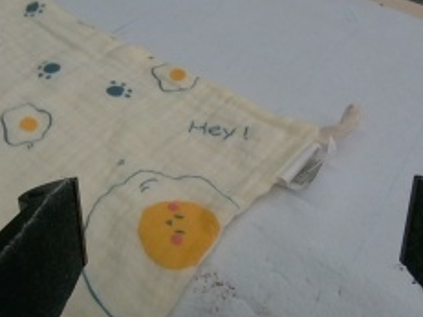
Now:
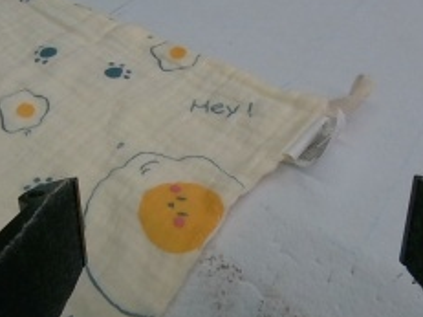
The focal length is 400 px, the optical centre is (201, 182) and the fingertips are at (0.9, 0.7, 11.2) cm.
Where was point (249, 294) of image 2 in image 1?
[242, 310]
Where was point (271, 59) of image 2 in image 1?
[267, 85]
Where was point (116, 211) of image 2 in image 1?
[116, 227]
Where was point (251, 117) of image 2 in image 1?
[246, 140]
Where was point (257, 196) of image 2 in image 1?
[251, 217]
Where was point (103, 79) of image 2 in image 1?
[105, 97]
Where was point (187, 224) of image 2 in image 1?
[184, 241]
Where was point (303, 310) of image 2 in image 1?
out of view
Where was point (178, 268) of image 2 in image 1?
[175, 284]
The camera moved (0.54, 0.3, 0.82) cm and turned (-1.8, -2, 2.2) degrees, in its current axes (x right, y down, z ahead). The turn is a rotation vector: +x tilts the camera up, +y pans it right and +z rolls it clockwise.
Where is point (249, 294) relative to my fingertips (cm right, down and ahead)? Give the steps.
In image 1: (242, 310)
Lens distortion: small
Without the rotation = (242, 310) rotated by (1.8, 2, -2.2) degrees = (260, 295)
Disparity in x = 260 − 249 = 11 px
Pixels from centre = 260 − 201 = 59 px
Depth = (focal length × move right − pixels from centre × move ahead) ÷ disparity = (400 × 0.54 − 59 × 0.82) ÷ 11 = (216 − 48.38) ÷ 11 = 167.62 ÷ 11 = 15.2 cm
Right of the camera = (x − centre x) × depth ÷ focal length = (249 − 201) × 15.2 ÷ 400 = 1.8 cm
Down from the camera = (y − centre y) × depth ÷ focal length = (294 − 182) × 15.2 ÷ 400 = 4.3 cm
From the fingertips = (right, down, depth) − fingertips = (1.8, 4.3, 15.2) − (0.9, 0.7, 11.2) = (0.9, 3.6, 4.0) cm
Between the fingers? no
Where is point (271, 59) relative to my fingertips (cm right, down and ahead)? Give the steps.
In image 1: (267, 85)
Lens distortion: small
Without the rotation = (267, 85) rotated by (1.8, 2, -2.2) degrees = (278, 68)
Disparity in y = 68 − 59 = 9 px, too small to triangulate
Depth ≈ 23.6 cm
Right of the camera = (x − centre x) × depth ÷ focal length = (271 − 201) × 23.6 ÷ 400 = 4.1 cm
Down from the camera = (y − centre y) × depth ÷ focal length = (59 − 182) × 23.6 ÷ 400 = -7.3 cm
From the fingertips = (right, down, depth) − fingertips = (4.1, -7.3, 23.6) − (0.9, 0.7, 11.2) = (3.2, -8.0, 12.4) cm
Between the fingers? no
